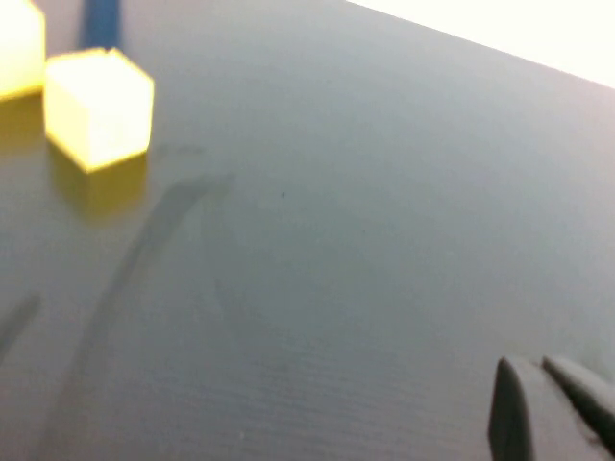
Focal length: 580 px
Operator: From where the camera sits, does the yellow cube located at column 99, row 108 lie nearer than the spot at pixel column 524, row 36? (yes/no)
Robot: Yes
Operator: Depth-wise, how much farther is the spot at pixel column 558, row 210 than the spot at pixel column 57, row 428?
Robot: Approx. 17.8 centimeters
Operator: Report the depth value at the spot at pixel column 335, row 68.
Robot: Approx. 44.3 centimeters
Operator: What's the straight distance from the spot at pixel column 22, row 308 over to the yellow cube located at column 99, row 108?
Robot: Approx. 9.9 centimeters
Operator: Say the depth of the spot at pixel column 124, row 179.
Robot: Approx. 29.1 centimeters
